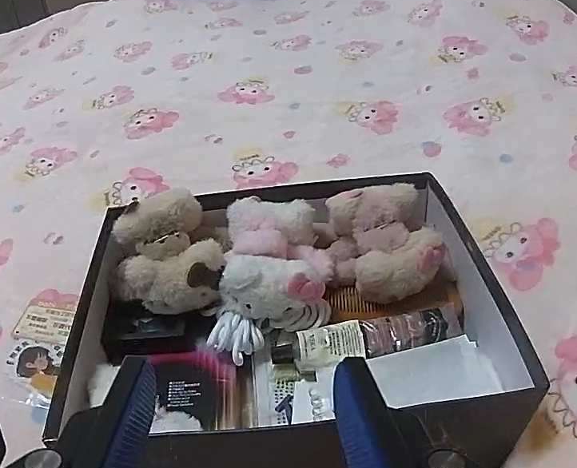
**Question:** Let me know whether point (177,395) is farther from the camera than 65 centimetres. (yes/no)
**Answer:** No.

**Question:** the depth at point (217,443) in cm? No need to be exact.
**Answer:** 24

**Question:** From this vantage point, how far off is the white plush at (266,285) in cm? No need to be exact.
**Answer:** 35

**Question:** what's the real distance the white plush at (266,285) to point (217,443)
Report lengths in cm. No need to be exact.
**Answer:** 13

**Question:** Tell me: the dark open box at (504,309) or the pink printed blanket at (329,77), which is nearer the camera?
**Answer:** dark open box

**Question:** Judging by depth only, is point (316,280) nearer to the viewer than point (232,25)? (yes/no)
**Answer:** Yes.

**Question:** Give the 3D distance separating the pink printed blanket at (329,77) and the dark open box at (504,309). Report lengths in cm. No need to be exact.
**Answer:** 57

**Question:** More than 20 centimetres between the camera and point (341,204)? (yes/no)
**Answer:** Yes.

